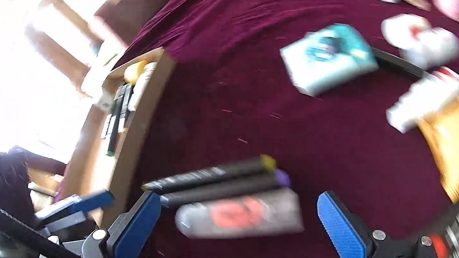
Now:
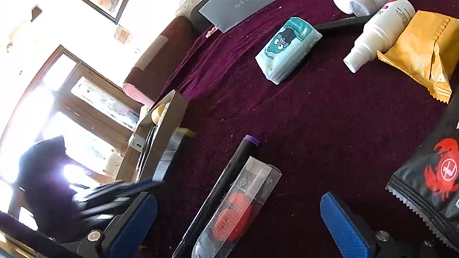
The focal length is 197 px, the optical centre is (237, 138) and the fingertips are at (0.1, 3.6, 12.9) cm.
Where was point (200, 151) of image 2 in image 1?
[194, 143]
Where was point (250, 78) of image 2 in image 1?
[268, 70]
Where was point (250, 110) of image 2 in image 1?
[268, 115]
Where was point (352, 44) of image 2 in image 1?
[400, 91]
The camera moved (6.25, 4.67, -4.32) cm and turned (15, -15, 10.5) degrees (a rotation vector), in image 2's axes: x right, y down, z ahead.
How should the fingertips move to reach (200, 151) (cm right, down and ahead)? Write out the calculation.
Same point in image 1: (194, 143)
Lens distortion: small
Without the rotation = (194, 143) rotated by (-15, 15, -10.5) degrees = (252, 199)
Disparity in x = 252 - 200 = 52 px
Pixels from centre = 252 - 237 = 15 px
Depth = (focal length * move right - pixels from centre * move ahead) / disparity = (197 * 6.25 - 15 * (-4.32)) / 52 = (1231.25 - (-64.8)) / 52 = 1296.05 / 52 = 24.9 cm
Right of the camera = (x - centre x) * depth / focal length = (200 - 237) * 24.9 / 197 = -4.7 cm
Down from the camera = (y - centre y) * depth / focal length = (151 - 138) * 24.9 / 197 = 1.6 cm
From the fingertips = (right, down, depth) - fingertips = (-4.7, 1.6, 24.9) - (0.1, 3.6, 12.9) = (-4.8, -2.0, 12.0) cm
Between the fingers? no
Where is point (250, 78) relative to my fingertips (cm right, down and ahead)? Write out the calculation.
Same point in image 1: (268, 70)
Lens distortion: small
Without the rotation = (268, 70) rotated by (-15, 15, -10.5) degrees = (312, 112)
Disparity in x = 312 - 250 = 62 px
Pixels from centre = 312 - 237 = 75 px
Depth = (focal length * move right - pixels from centre * move ahead) / disparity = (197 * 6.25 - 75 * (-4.32)) / 62 = (1231.25 - (-324)) / 62 = 1555.25 / 62 = 25.1 cm
Right of the camera ~ 1.6 cm
Down from the camera ~ -8.0 cm
From the fingertips = (right, down, depth) - fingertips = (1.6, -8.0, 25.1) - (0.1, 3.6, 12.9) = (1.5, -11.6, 12.2) cm
Between the fingers? no
